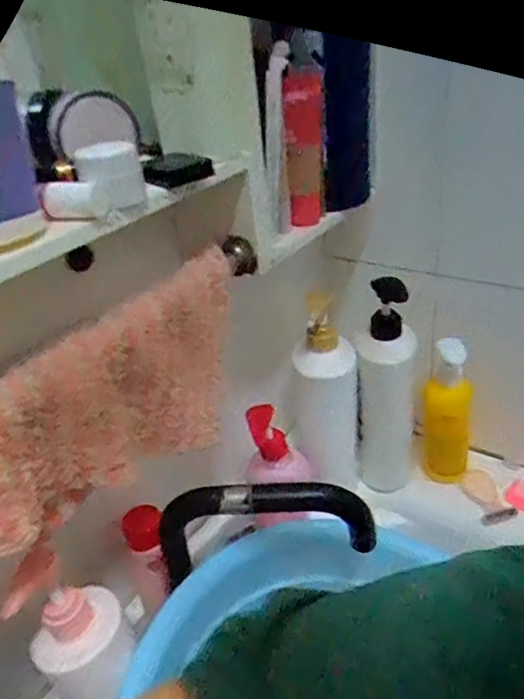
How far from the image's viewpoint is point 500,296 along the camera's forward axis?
64.6cm

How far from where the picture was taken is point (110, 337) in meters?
0.344

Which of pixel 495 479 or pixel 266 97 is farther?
pixel 495 479

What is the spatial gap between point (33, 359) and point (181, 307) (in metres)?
0.110

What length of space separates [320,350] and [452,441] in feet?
0.689

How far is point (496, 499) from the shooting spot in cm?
66.2

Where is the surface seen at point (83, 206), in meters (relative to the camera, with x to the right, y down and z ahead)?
(-0.099, -0.080, 0.303)

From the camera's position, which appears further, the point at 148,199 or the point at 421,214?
the point at 421,214

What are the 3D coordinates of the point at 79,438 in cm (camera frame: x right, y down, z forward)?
(-11.1, 5.4, 33.1)

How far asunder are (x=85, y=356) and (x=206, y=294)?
0.110 m

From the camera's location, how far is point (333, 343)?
2.005 ft

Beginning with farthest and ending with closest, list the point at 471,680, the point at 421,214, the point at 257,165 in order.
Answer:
the point at 421,214
the point at 257,165
the point at 471,680

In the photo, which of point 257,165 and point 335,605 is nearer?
point 335,605

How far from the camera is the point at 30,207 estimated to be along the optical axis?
28.1 centimetres

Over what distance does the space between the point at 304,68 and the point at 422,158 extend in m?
0.149

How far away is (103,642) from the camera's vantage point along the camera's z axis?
40.5 centimetres

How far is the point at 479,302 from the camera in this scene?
689 mm

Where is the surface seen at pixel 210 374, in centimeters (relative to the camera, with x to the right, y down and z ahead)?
(-4.1, 2.0, 43.5)

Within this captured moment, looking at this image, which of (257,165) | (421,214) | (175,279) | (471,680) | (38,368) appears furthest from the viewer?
(421,214)

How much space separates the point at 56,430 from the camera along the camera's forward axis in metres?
0.322

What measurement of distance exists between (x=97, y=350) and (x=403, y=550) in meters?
0.355

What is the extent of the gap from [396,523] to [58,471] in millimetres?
483

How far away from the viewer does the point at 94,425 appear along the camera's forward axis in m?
0.335
